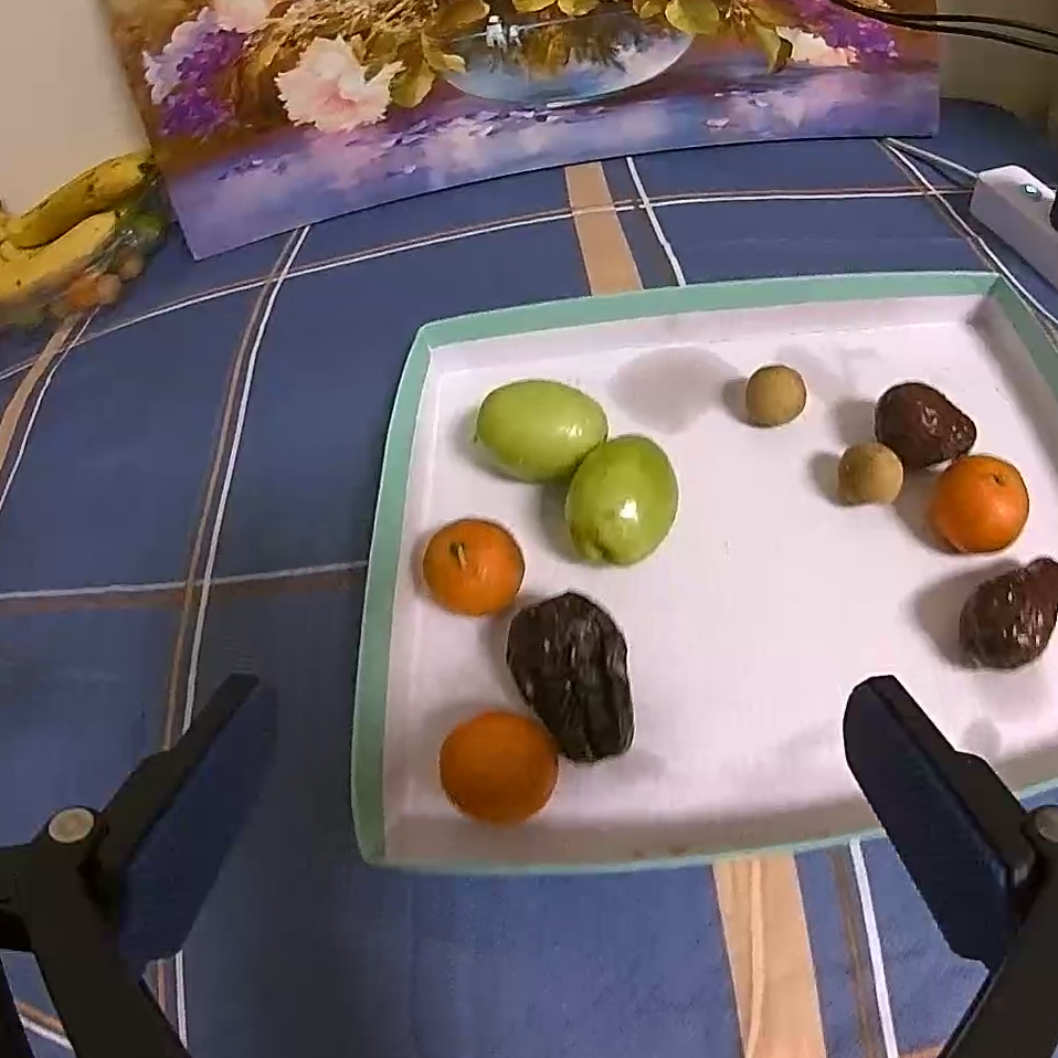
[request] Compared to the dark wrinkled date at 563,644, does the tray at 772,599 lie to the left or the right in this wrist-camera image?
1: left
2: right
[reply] 2
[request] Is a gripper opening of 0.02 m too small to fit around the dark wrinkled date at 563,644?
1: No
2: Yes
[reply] 2
